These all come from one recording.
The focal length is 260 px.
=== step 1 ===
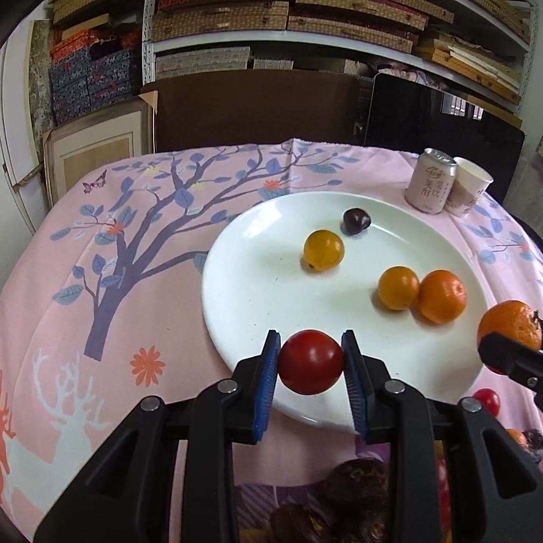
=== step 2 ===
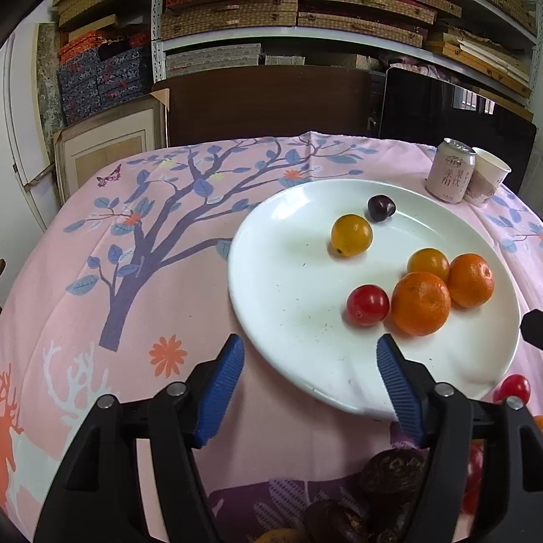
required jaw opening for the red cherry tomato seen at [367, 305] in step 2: 3cm
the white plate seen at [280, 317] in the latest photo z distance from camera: 18cm
